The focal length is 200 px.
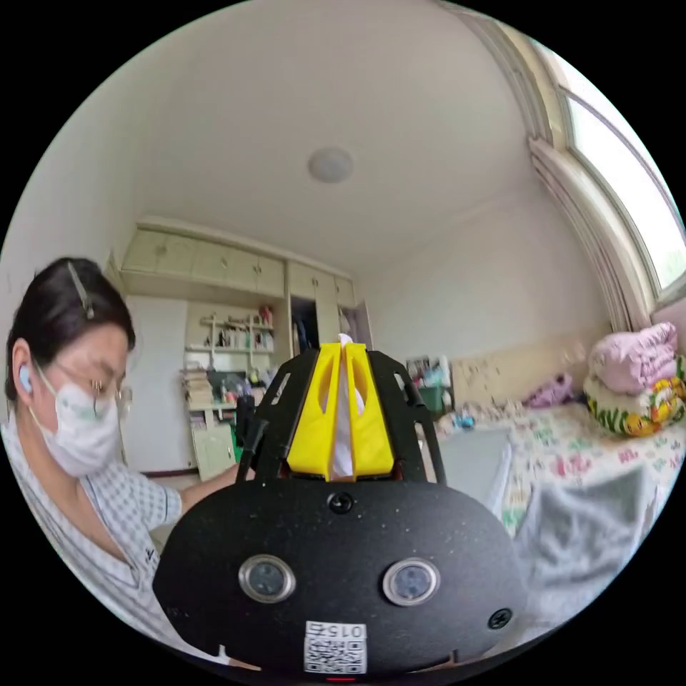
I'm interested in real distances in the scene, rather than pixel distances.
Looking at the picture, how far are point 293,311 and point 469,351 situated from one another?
332.5 cm

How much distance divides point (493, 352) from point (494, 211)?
2642 mm

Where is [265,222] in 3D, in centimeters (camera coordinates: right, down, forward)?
(-123.6, -205.7, 276.4)

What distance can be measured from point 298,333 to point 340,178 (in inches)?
107.05

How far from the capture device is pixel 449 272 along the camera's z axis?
3.26 m

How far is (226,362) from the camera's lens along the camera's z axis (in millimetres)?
3344

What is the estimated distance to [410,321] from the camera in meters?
3.78

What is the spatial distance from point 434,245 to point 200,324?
4.74 meters

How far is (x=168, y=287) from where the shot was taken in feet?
7.99

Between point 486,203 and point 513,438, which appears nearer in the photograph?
point 513,438

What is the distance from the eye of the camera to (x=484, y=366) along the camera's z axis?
2691mm

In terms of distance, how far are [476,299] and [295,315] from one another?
3.37 meters

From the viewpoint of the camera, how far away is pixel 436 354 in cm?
333.8

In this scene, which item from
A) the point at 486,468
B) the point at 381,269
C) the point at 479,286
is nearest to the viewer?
the point at 486,468

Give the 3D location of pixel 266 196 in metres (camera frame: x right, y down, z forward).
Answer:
(-1.064, -2.180, 2.268)

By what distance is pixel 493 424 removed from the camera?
1.83m

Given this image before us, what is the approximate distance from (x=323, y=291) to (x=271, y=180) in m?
2.44

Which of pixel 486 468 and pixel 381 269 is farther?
pixel 381 269

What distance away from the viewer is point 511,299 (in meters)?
2.46

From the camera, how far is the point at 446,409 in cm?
288.3

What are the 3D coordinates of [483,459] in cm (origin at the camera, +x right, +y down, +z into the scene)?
(106.7, 82.2, 116.6)

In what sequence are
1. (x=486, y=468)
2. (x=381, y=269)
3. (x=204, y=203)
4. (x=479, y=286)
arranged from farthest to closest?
(x=381, y=269) → (x=479, y=286) → (x=204, y=203) → (x=486, y=468)

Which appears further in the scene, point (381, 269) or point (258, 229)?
point (381, 269)
